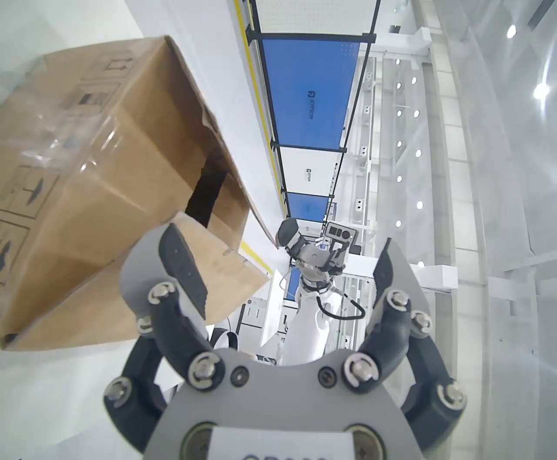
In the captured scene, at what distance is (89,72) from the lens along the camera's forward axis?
0.499 ft

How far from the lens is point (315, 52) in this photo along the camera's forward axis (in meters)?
1.97

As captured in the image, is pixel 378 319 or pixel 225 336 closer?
pixel 378 319

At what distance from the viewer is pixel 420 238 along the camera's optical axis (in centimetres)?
500.0

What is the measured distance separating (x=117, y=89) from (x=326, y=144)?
3.26 m

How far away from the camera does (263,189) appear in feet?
11.23

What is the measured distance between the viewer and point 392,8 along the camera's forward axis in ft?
15.13

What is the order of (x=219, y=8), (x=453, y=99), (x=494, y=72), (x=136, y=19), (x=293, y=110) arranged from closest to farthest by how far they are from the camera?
(x=136, y=19) < (x=219, y=8) < (x=293, y=110) < (x=494, y=72) < (x=453, y=99)

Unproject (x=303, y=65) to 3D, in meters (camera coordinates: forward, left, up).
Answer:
(2.100, -0.203, 1.710)

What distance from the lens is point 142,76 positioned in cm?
14.8

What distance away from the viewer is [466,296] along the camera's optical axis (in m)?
4.10

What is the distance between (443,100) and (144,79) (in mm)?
6596

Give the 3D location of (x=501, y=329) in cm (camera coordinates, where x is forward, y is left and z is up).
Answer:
(365.8, -422.6, -192.6)

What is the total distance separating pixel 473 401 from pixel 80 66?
6.36m

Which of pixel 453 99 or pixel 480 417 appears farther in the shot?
pixel 453 99

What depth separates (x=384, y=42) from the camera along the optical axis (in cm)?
483.3

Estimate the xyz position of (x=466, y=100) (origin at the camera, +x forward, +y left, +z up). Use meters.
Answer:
(4.322, -4.100, 2.908)

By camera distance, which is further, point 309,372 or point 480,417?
point 480,417

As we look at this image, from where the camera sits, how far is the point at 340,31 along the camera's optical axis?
5.764 feet

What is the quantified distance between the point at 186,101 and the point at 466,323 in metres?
5.74

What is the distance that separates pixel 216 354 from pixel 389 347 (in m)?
0.06

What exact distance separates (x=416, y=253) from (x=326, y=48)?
475.5 centimetres

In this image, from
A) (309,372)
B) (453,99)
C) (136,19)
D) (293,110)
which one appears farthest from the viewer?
(453,99)
